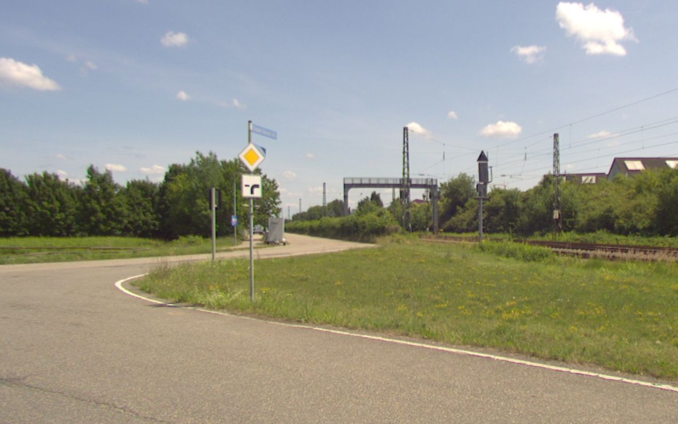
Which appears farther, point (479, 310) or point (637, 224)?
point (637, 224)

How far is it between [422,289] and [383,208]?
45762 millimetres

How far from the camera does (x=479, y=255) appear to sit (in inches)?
1243

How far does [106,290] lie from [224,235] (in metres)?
53.5

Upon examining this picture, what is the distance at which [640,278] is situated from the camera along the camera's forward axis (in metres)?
18.8

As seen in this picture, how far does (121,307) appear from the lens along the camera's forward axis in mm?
11306

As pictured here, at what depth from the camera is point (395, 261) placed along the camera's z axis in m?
27.0

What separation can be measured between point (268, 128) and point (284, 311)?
3.77 m

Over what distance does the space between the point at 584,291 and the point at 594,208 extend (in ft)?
175

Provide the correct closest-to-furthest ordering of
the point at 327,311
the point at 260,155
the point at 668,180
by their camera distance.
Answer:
the point at 327,311, the point at 260,155, the point at 668,180

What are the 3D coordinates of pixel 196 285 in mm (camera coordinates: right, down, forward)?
(-3350, 1731, 15001)

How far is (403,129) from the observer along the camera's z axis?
186 ft

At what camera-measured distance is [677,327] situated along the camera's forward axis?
27.1 ft

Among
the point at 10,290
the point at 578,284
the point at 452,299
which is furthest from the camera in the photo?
the point at 578,284

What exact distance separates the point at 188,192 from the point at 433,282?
181 ft

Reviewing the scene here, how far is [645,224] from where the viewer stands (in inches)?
1950

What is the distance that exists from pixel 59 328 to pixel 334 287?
7241 millimetres

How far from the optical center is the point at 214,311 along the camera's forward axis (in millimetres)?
10532

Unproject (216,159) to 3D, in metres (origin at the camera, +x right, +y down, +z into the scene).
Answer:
(-12.85, -5.47, 66.98)

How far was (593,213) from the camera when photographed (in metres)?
59.6

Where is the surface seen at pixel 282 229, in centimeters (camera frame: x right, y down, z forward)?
(-529, 164, 5976)

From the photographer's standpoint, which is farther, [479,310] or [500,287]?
[500,287]

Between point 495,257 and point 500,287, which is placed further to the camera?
point 495,257
